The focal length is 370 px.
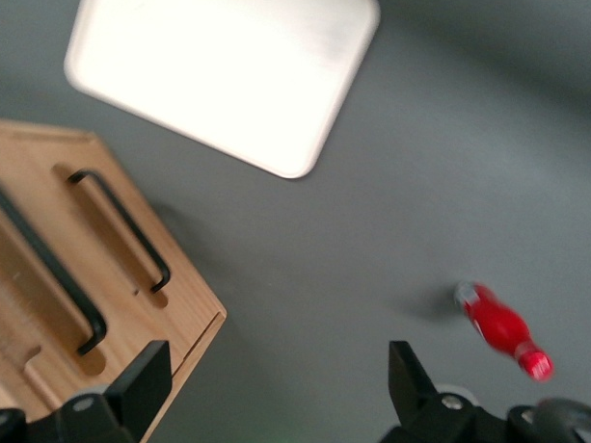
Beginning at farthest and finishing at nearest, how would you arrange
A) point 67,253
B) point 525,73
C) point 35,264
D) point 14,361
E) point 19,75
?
1. point 19,75
2. point 525,73
3. point 67,253
4. point 35,264
5. point 14,361

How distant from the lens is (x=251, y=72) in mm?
522

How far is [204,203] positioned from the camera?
566 millimetres

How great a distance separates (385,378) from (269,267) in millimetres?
261

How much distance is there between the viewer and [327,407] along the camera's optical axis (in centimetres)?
61.4

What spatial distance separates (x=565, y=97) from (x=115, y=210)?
2.037 ft

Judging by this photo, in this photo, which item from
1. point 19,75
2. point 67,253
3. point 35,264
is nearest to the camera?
point 35,264

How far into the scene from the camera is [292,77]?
0.519 m

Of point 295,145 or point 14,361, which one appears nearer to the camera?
point 14,361

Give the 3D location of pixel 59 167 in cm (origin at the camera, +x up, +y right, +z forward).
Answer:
(6.4, -27.9, 43.7)

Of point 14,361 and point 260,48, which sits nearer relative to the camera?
point 14,361

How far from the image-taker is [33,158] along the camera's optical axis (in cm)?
40.7

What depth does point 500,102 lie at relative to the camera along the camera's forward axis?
0.504 m

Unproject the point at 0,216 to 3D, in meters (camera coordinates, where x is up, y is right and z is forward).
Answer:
(0.004, -0.246, 0.309)

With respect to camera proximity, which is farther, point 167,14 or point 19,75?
point 19,75

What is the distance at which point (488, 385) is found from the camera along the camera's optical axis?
1.916 ft

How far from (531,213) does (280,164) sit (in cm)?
37.1

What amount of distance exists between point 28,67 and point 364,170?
520mm

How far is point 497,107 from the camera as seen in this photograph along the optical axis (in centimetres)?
50.6

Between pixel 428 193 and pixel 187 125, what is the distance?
0.364 metres

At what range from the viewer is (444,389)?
59.0cm

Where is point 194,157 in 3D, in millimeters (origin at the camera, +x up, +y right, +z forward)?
(95, -151, 553)

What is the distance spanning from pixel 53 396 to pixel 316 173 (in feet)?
1.299
